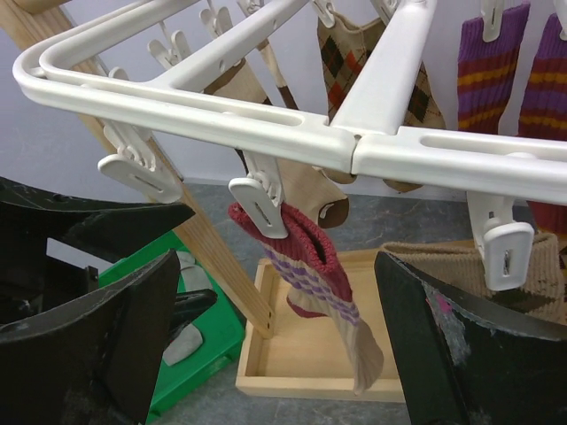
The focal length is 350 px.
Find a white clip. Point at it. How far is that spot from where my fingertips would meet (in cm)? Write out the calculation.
Where the fingertips would meet: at (277, 261), depth ≈ 14.9 cm
White clip: at (170, 57), depth ≈ 26.9 cm
Forward = object depth - fingertip depth = 26.9 - 14.9 = 12.0 cm
Right of the fingertips ≈ -8.5 cm
Down from the fingertips ≈ -14.3 cm
Total distance = √(forward² + right² + down²) = √(12.0² + (-8.5)² + (-14.3)²) = 20.5 cm
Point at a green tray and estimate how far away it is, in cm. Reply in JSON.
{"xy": [219, 325], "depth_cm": 66.9}
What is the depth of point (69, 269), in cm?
24.0
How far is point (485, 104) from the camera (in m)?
0.393
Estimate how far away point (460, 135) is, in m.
0.117
